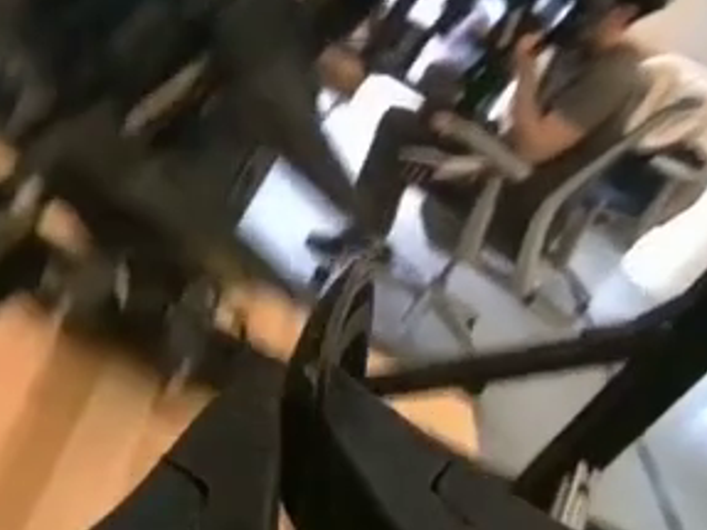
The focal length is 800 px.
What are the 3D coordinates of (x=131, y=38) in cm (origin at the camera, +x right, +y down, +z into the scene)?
(-6.7, -6.9, 23.3)

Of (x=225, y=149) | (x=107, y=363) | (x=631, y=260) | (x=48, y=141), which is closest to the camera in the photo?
(x=48, y=141)

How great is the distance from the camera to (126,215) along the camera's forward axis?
229 millimetres

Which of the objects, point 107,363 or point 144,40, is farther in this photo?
point 107,363

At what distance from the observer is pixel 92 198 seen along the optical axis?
0.226m

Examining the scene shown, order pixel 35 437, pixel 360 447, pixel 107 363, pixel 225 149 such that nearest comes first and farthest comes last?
1. pixel 360 447
2. pixel 225 149
3. pixel 35 437
4. pixel 107 363

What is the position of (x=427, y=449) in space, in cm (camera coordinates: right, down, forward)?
(0.7, 1.8, 7.9)

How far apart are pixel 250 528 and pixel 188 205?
0.169 meters

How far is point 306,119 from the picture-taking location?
234 mm

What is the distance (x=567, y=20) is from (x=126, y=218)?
194.8 cm

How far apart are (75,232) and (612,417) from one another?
0.511 m

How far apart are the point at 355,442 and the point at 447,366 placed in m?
0.575

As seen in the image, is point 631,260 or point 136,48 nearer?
point 136,48

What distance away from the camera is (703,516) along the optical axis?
292.2cm

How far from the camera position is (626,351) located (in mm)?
620

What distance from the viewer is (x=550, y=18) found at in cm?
201.2

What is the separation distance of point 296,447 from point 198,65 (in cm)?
17.8

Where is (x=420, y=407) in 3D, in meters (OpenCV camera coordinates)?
(0.060, 0.137, 0.793)

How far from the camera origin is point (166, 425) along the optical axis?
592 millimetres

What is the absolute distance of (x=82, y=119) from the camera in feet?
0.738

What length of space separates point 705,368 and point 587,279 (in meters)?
3.299

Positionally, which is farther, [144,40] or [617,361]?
[617,361]

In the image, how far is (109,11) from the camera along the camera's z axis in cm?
23.0
